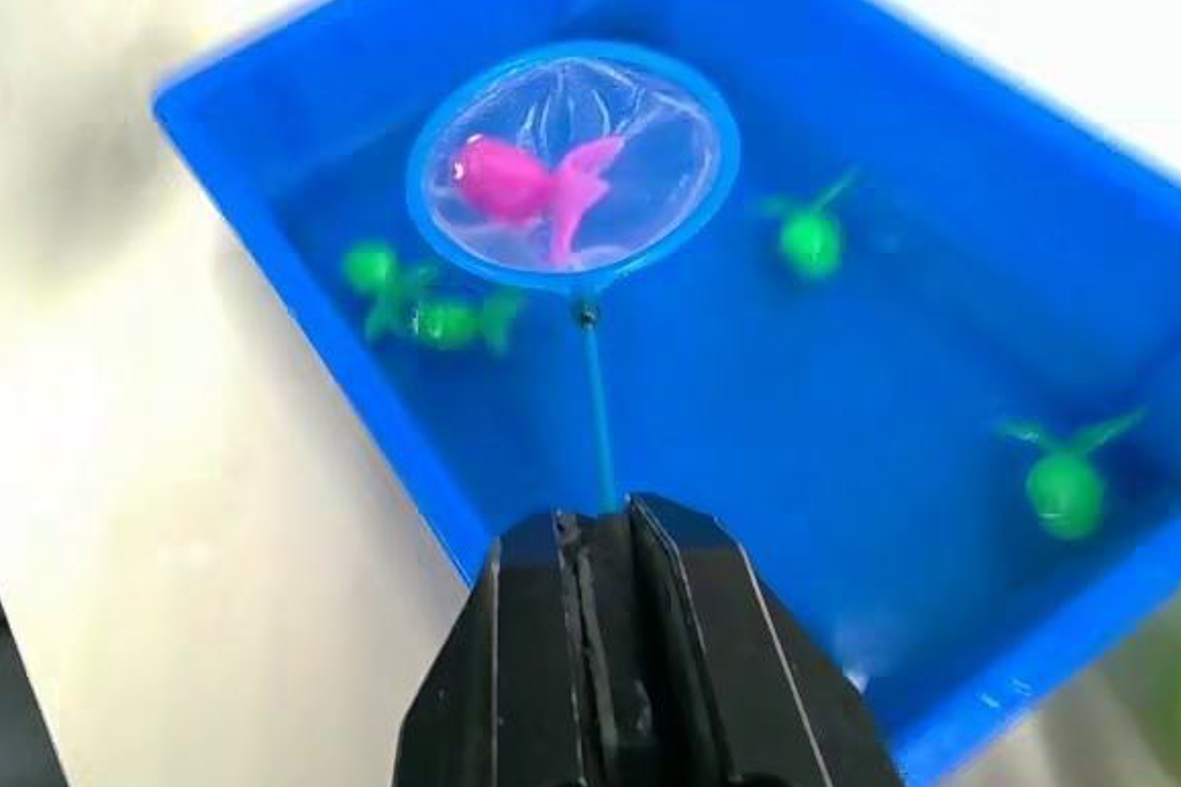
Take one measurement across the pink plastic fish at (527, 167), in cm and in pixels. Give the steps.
Actual size: about 3.2 cm
Edge pixels: (474, 136), (593, 205)
Size in pixels = sqrt((593 - 474)^2 + (205 - 136)^2) = 138 px
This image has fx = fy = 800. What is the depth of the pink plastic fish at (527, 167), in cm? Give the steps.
Depth = focal length * actual size / size in pixels = 800 * 3.2 / 138 = 18.6 cm
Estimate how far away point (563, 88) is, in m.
0.19
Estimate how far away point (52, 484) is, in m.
0.27
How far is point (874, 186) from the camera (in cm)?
25.4
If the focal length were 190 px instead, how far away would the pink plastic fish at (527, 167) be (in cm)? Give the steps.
Depth = focal length * actual size / size in pixels = 190 * 3.2 / 138 = 4.4 cm
